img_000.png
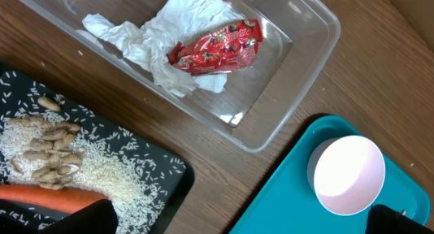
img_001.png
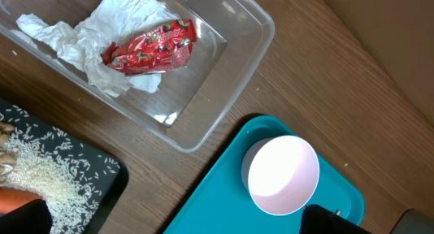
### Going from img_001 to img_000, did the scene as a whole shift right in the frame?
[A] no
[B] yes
[B]

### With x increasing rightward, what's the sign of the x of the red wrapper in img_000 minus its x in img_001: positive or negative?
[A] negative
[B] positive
[B]

